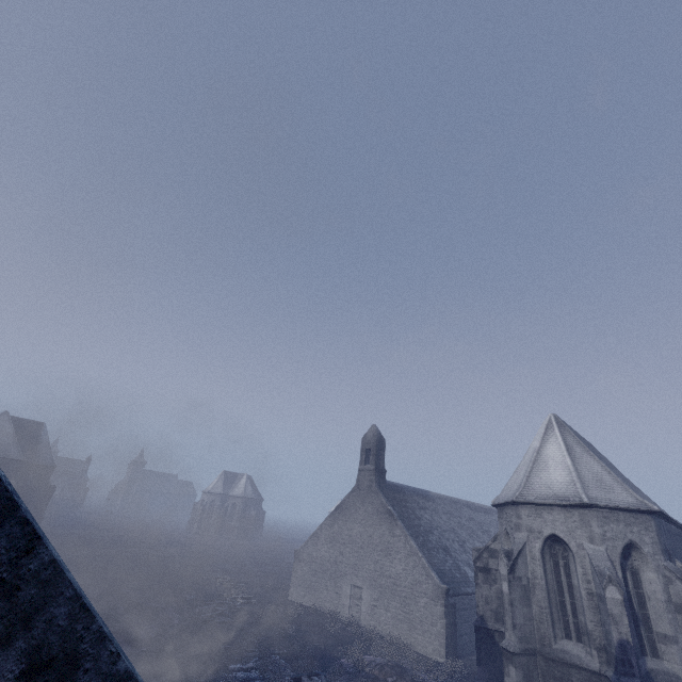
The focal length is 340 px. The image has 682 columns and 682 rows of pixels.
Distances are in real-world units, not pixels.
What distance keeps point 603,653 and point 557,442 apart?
7858mm

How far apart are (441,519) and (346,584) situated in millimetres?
9041

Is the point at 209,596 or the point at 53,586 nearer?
the point at 53,586

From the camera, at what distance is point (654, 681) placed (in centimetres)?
1138

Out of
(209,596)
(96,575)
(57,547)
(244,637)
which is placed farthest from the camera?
(57,547)

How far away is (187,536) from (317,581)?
47266 mm

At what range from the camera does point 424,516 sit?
2636 cm

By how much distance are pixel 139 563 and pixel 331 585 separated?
20860 millimetres

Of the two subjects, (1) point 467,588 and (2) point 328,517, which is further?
(2) point 328,517

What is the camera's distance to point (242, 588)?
2750 cm

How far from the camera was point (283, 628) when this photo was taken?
1869 centimetres

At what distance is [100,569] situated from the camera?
28328 mm

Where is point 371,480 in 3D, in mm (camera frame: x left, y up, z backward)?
(-2311, -10584, -25953)

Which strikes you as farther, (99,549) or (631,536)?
(99,549)

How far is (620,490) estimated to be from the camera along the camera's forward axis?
48.0ft

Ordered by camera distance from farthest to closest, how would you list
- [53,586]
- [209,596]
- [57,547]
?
[57,547] → [209,596] → [53,586]

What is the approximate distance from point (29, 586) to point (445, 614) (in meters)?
23.3

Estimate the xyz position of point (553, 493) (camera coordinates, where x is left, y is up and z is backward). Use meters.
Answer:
(-9.27, -6.67, -14.88)

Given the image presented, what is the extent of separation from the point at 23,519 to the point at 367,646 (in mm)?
23795

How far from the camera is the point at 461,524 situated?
1155 inches

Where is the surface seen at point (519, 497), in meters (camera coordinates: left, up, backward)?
(-8.14, -7.12, -15.55)

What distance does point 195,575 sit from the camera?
2927 cm

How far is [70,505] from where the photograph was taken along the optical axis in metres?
78.4
